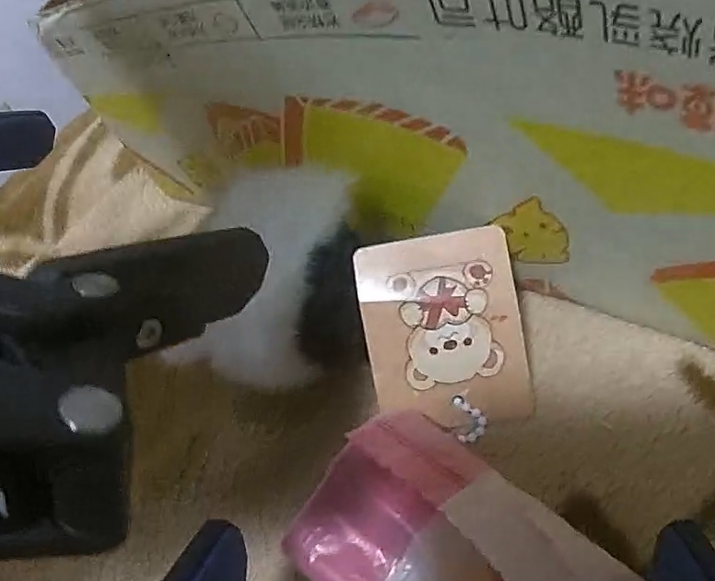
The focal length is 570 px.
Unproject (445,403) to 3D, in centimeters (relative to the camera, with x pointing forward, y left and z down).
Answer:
(14.0, -2.2, 2.8)

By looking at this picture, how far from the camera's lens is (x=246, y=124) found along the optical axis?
16.7 centimetres

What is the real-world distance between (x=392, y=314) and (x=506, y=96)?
0.199 ft

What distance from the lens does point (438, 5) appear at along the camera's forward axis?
95 millimetres

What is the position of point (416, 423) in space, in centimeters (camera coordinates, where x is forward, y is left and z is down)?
(13.0, -1.4, 3.1)

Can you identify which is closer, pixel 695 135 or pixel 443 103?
pixel 695 135

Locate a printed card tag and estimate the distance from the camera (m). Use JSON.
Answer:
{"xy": [441, 322], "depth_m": 0.141}

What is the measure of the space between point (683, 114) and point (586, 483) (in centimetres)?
8.7

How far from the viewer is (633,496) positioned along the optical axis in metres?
0.117

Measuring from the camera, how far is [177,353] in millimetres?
188

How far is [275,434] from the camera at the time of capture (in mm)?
157

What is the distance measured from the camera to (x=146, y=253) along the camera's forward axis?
88 mm

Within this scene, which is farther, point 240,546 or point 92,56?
point 92,56

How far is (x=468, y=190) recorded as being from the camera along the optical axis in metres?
0.140

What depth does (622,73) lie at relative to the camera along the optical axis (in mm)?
86

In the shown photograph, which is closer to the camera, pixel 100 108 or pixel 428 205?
pixel 428 205

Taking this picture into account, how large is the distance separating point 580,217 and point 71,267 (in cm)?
10.6

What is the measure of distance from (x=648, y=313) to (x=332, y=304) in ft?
0.273
